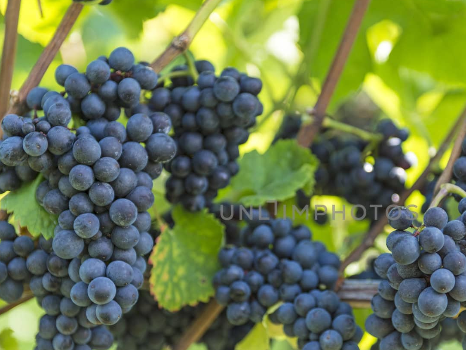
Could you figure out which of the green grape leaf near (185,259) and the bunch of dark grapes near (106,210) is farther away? The green grape leaf
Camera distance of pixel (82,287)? About 0.482m
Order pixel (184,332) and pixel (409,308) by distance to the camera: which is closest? Pixel (409,308)
